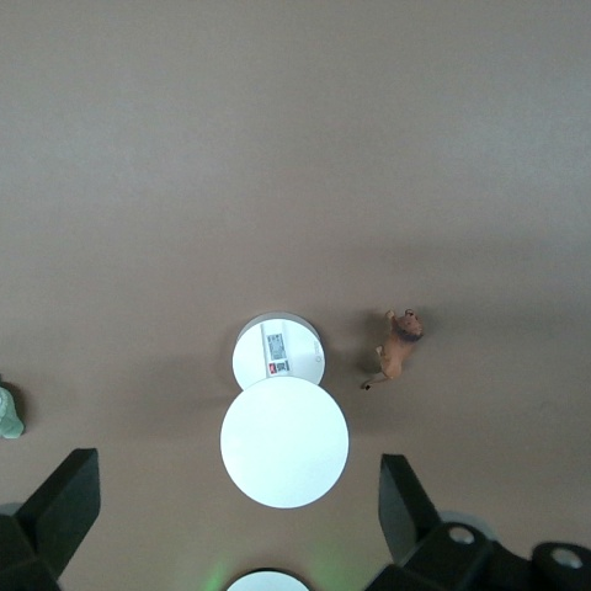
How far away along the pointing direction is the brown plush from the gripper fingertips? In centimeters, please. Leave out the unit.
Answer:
40.0
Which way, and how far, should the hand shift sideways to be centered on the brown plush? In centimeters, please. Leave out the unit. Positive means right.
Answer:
17.2
